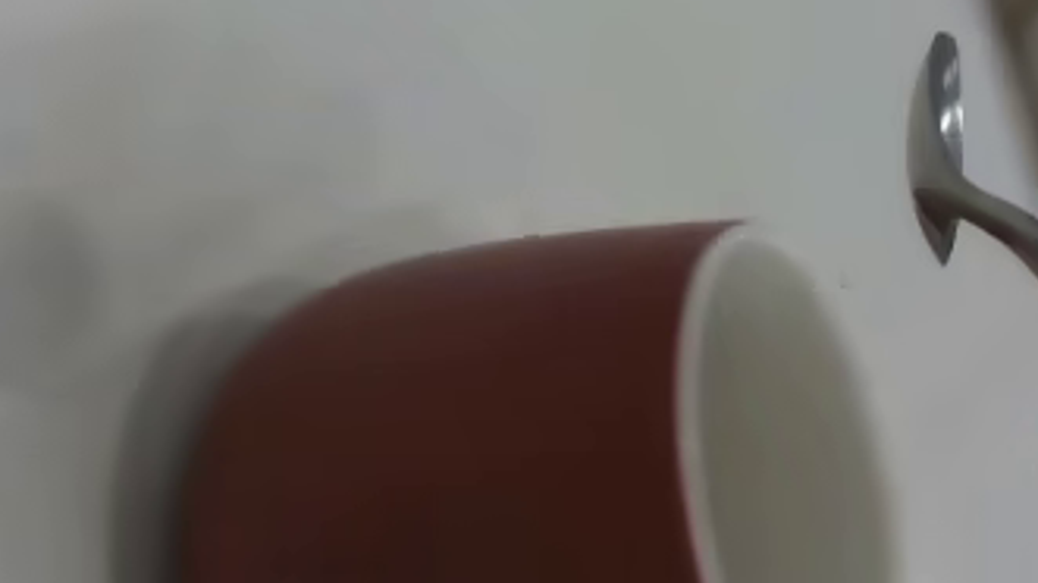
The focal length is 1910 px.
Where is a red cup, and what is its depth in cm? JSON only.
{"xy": [534, 506], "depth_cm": 25.2}
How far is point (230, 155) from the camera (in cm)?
32.6
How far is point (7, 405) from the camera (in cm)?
26.8
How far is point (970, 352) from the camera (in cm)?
67.8
